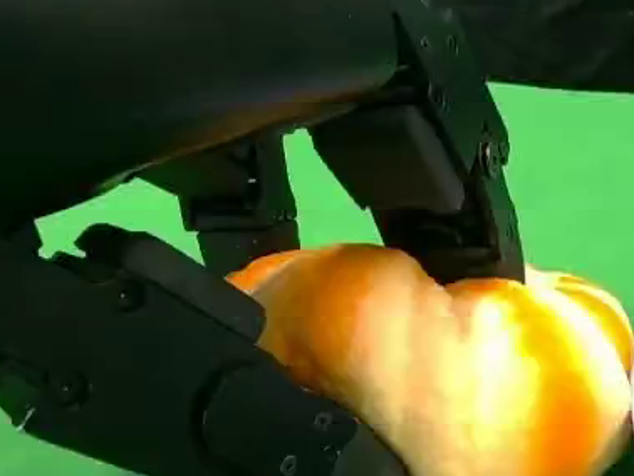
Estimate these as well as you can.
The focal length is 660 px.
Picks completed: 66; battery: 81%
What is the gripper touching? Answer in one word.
Bread

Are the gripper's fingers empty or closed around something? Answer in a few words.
Closed around something

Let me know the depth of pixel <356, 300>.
11.8 cm

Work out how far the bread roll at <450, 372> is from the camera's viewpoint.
12.3 cm

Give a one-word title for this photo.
Grasp

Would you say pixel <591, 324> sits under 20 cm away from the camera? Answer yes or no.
yes

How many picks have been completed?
66 picks have been completed.

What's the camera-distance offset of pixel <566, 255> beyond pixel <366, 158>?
11.4 cm

